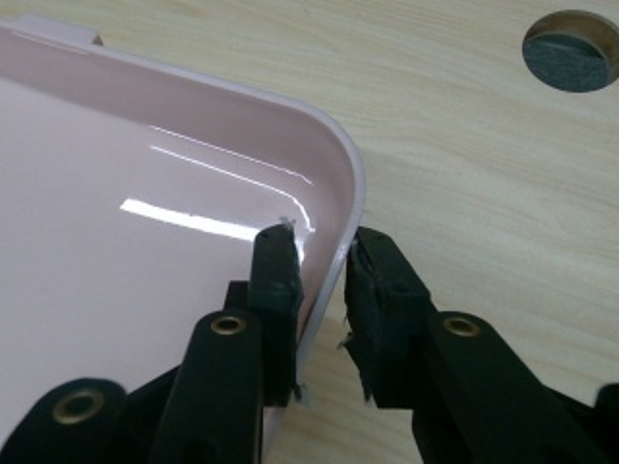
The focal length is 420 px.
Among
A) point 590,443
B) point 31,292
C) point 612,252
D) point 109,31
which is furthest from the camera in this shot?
point 109,31

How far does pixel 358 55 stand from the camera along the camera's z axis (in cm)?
23.2

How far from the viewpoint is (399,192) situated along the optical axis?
0.209 meters

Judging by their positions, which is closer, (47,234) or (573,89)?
(47,234)

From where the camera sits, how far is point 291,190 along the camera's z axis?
0.175 m

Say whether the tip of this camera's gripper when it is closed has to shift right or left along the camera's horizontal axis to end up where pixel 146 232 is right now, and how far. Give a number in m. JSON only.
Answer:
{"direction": "left", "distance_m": 0.072}

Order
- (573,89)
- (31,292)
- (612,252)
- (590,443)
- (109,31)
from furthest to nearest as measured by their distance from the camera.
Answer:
(109,31) > (573,89) > (612,252) > (31,292) > (590,443)

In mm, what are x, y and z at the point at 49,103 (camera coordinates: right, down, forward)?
(-127, -63, 196)

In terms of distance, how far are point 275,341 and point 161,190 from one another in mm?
122

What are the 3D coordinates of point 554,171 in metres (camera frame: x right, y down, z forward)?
(0.115, -0.029, 0.206)

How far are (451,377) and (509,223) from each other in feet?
0.511

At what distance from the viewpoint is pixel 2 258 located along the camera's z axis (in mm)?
178

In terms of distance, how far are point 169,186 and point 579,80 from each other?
211 mm

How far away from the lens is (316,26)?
0.240 m

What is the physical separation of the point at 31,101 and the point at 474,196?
0.221 meters

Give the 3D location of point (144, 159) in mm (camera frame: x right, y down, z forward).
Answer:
(-75, -33, 185)

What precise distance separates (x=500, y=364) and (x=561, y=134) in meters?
0.184

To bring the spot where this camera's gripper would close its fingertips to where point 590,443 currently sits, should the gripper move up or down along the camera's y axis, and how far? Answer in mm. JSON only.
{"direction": "down", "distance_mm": 19}

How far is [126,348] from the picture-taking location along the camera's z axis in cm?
16.4

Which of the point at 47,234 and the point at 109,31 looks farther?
the point at 109,31

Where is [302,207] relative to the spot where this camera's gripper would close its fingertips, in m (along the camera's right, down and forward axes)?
(-0.004, -0.016, 0.060)

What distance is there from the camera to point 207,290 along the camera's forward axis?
0.552ft

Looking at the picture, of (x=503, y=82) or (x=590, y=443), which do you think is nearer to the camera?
(x=590, y=443)

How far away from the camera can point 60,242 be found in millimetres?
178

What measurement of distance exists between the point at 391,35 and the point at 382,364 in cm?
20.5

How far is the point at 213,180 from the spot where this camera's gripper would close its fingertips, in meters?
0.084

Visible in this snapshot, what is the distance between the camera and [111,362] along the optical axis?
0.163m
